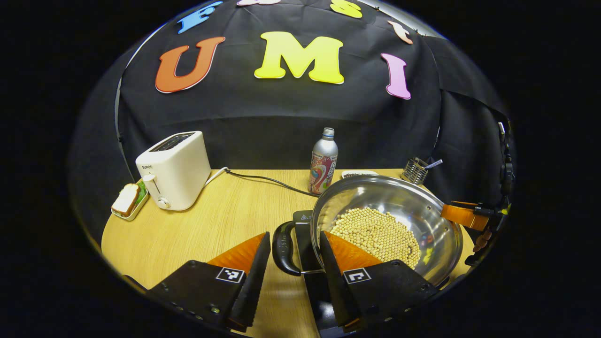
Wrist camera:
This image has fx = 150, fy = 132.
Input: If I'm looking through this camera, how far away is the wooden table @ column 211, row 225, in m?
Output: 0.249
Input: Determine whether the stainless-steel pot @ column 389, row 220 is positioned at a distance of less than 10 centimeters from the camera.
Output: No
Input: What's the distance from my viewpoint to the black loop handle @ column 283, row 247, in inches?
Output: 4.9
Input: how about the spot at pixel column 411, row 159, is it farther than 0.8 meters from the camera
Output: No
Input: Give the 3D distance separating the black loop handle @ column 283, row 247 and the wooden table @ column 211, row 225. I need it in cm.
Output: 21.1
